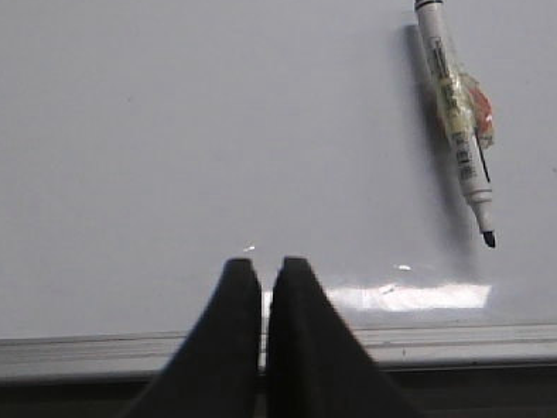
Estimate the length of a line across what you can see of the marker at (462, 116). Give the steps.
Real size: about 1.6 cm
Opposite edges: (442, 122), (475, 114)
Size in the image = sqrt((475 - 442)^2 + (122 - 114)^2) = 34 px
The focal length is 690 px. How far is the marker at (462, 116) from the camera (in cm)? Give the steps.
Distance = focal length * real size / size in the image = 690 * 1.6 / 34 = 32.5 cm
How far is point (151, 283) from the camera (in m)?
0.337
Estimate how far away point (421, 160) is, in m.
0.366
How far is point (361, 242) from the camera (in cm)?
35.0
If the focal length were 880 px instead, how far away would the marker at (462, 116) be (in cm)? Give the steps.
Distance = focal length * real size / size in the image = 880 * 1.6 / 34 = 41.4 cm
